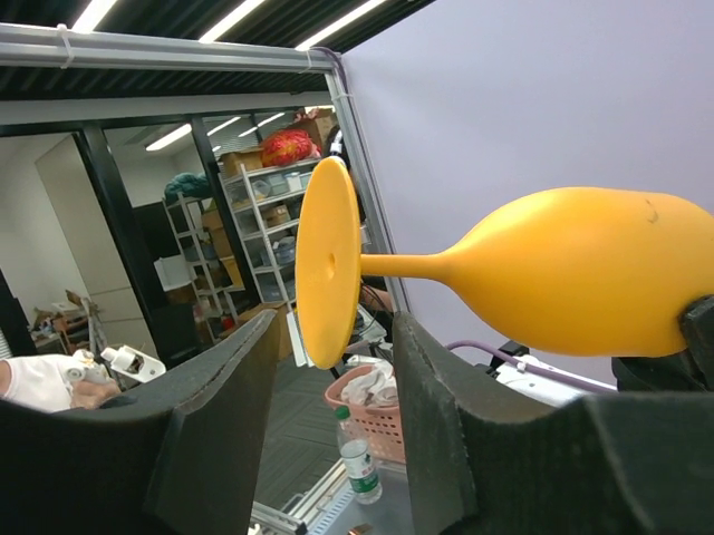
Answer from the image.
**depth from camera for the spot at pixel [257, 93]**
473.0 cm

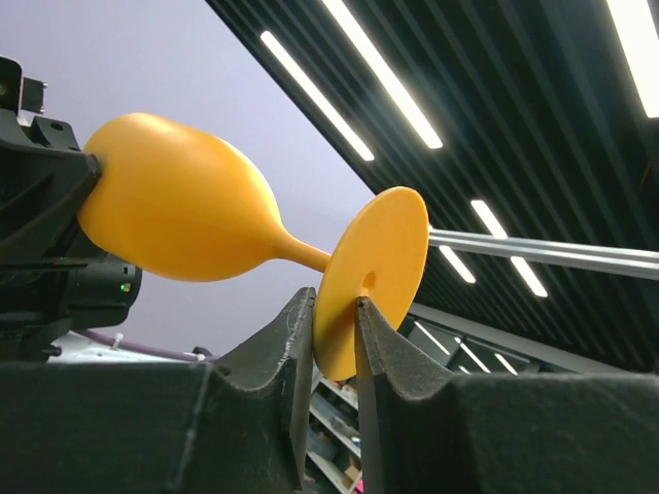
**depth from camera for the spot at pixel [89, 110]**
65.6 cm

